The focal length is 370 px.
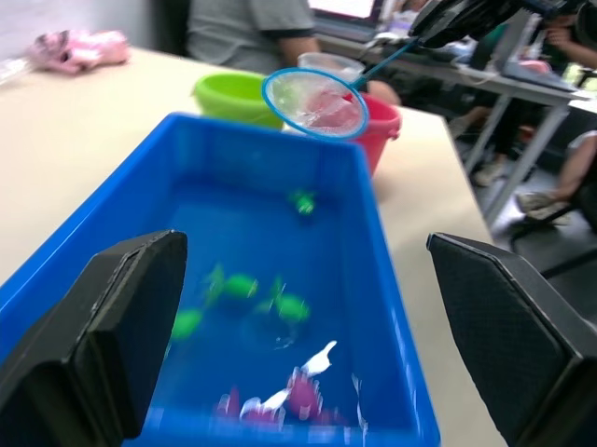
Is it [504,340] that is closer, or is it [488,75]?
[504,340]

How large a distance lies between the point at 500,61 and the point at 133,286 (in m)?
1.478

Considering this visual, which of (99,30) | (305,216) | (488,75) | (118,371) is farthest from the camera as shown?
(488,75)

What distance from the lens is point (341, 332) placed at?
249 millimetres

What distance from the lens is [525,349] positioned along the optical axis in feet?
0.207

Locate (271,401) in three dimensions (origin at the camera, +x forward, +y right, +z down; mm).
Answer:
(204, -12, 99)

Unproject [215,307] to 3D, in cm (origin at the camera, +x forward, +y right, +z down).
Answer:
(25.1, -5.4, 5.7)

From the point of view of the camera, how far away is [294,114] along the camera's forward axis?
0.350 m

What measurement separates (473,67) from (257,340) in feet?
4.287

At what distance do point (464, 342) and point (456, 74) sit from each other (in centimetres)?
130.8

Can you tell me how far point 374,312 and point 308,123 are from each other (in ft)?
0.673

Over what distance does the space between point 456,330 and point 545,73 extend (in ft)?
5.375

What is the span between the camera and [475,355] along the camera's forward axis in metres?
0.078

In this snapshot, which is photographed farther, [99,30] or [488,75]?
[488,75]

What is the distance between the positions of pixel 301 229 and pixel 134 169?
0.153 meters

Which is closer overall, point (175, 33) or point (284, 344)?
point (284, 344)

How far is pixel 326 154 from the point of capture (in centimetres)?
33.9

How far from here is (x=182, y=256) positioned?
97 mm

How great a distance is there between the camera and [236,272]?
278 millimetres

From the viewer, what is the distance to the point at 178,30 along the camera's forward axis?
40.05 inches

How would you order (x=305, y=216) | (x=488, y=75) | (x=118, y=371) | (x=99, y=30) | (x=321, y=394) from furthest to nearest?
(x=488, y=75)
(x=99, y=30)
(x=305, y=216)
(x=321, y=394)
(x=118, y=371)

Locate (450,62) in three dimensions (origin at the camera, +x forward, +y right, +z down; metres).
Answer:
(1.194, 0.514, -0.534)

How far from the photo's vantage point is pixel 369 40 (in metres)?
1.237
